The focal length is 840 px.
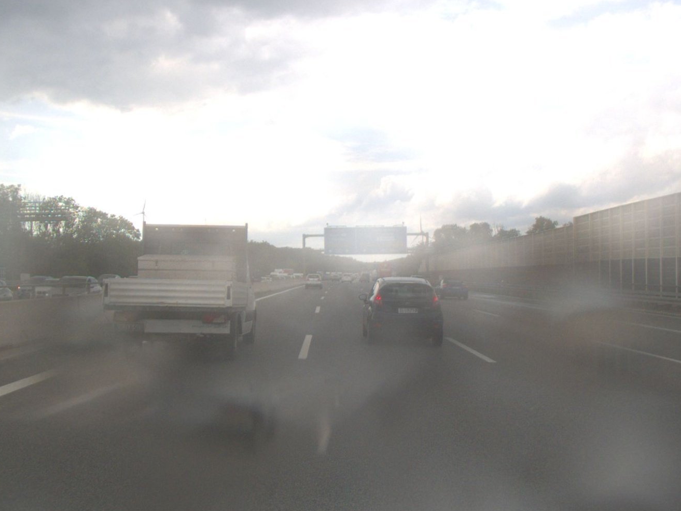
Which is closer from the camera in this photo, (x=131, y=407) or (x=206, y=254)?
(x=131, y=407)

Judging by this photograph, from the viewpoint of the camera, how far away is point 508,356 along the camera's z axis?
16.4 metres

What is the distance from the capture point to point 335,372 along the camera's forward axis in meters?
13.3

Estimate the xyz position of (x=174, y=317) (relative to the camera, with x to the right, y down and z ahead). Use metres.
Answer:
(-2.35, 0.83, 11.79)

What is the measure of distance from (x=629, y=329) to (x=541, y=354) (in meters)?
9.96

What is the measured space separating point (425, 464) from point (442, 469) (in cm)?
25

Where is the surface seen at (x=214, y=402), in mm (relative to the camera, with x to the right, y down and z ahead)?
(-1525, 1693, 10082)

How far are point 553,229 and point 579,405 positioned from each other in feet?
221

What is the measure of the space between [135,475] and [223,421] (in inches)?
96.4

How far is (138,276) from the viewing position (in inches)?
537

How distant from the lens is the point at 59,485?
19.4 feet

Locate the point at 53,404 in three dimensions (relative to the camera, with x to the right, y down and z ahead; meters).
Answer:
(-3.26, 1.62, 9.43)

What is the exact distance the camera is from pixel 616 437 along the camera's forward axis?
821cm

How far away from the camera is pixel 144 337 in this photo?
11960 mm

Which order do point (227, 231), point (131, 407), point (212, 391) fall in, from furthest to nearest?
point (227, 231) → point (212, 391) → point (131, 407)

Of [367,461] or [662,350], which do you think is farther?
[662,350]

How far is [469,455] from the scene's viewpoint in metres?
7.27

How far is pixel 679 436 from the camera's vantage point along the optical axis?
827 cm

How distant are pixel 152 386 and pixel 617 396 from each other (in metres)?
6.24

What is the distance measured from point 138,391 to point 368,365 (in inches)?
189

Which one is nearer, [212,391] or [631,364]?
[212,391]

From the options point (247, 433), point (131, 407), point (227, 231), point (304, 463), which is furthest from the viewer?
point (227, 231)

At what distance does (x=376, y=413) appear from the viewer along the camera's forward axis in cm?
943
